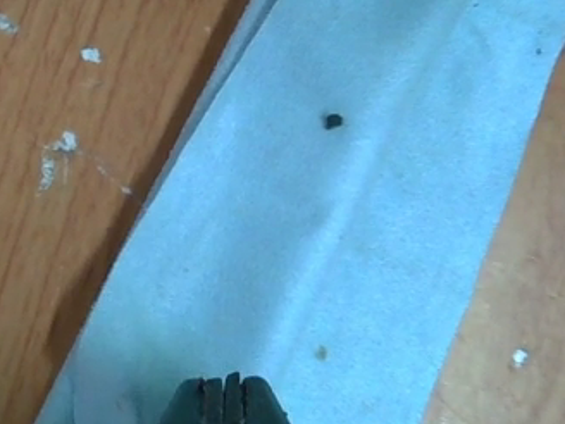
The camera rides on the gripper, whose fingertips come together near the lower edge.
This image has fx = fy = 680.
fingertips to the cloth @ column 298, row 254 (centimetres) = 3.0
